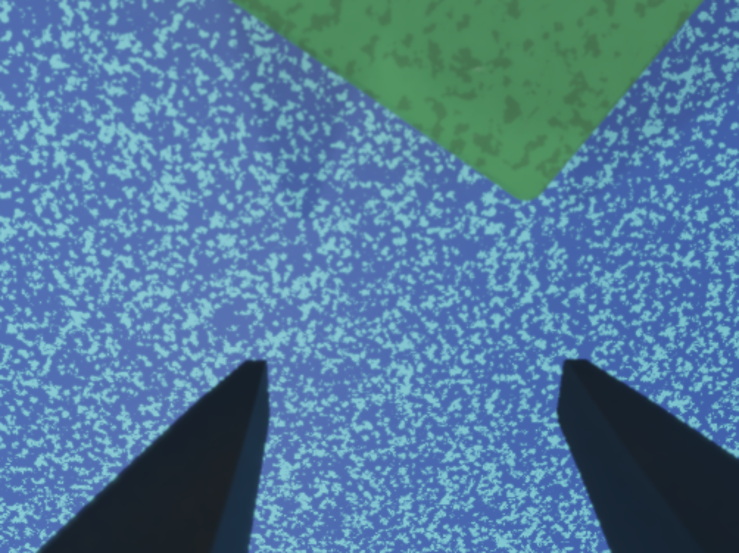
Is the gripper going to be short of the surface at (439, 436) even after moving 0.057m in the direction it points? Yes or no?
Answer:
no
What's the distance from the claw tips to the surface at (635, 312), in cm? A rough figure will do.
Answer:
approximately 6cm
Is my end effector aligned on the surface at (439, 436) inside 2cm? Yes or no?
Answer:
no
